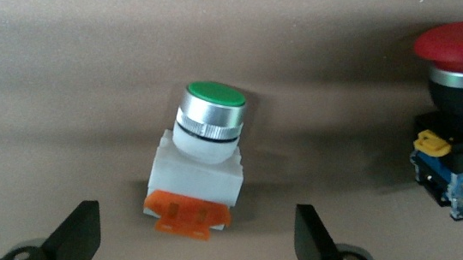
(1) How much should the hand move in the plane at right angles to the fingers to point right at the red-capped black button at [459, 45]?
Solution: It needs 9.8 centimetres right and 8.5 centimetres up.
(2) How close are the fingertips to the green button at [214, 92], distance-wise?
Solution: My estimate: 7.2 centimetres.
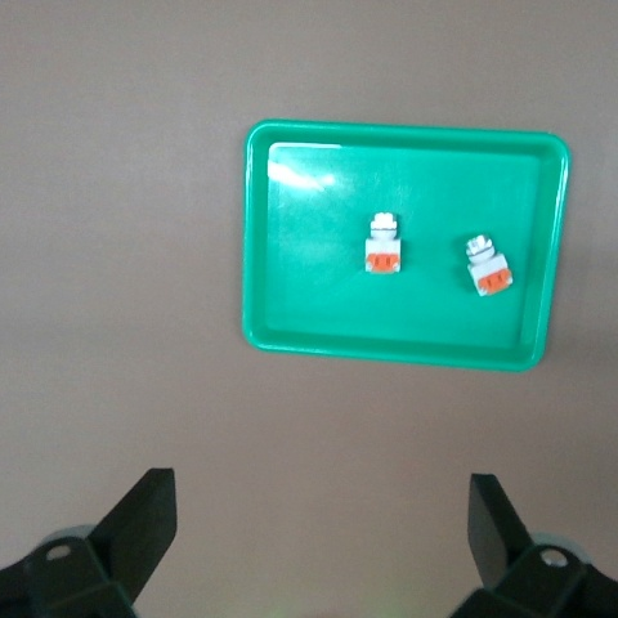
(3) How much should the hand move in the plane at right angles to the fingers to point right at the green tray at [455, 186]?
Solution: It needs 11.9 centimetres right and 16.8 centimetres up.
